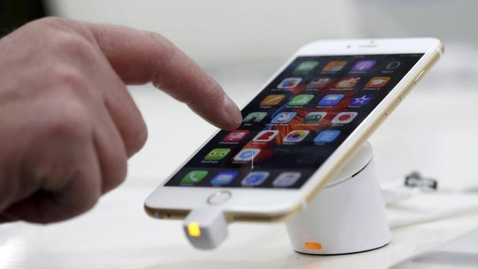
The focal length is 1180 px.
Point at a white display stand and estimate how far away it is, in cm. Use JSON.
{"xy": [344, 213], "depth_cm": 51.5}
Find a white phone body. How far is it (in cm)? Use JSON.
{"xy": [318, 180], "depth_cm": 47.3}
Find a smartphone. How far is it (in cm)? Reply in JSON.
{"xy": [296, 131], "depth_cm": 52.6}
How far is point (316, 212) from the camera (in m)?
0.517
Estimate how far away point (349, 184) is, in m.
0.514
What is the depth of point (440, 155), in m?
0.677
